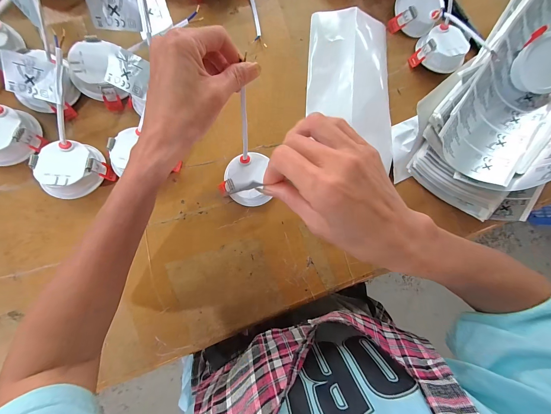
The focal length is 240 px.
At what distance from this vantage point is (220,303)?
32.1 cm

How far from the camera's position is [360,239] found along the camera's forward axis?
161 mm

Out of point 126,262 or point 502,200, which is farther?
point 502,200

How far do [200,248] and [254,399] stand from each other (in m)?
0.183

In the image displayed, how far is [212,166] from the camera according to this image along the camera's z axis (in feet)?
1.084

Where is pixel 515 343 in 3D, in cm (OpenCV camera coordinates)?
(20.1, 11.4, 20.2)

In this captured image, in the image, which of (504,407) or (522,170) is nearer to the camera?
(504,407)

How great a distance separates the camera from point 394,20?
36.1 cm

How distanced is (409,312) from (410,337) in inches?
43.11

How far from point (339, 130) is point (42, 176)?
326 millimetres

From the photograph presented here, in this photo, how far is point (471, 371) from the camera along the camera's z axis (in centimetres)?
20.1

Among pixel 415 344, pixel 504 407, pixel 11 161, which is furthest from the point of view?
pixel 11 161

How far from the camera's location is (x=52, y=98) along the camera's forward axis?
26.5 cm

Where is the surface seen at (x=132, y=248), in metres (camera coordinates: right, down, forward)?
(-0.135, 0.039, 0.227)

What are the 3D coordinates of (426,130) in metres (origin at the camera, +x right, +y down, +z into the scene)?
(0.216, -0.109, 0.345)

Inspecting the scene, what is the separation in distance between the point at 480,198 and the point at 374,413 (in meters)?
0.323

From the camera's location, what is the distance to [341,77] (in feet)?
1.106

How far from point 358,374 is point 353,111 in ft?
0.988

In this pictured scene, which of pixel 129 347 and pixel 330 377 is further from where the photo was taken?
pixel 129 347

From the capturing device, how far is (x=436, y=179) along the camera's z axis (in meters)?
0.359

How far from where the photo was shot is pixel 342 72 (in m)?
0.337

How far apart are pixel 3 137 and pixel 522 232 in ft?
6.416

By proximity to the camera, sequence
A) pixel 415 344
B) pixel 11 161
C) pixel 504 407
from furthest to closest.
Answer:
pixel 11 161
pixel 415 344
pixel 504 407
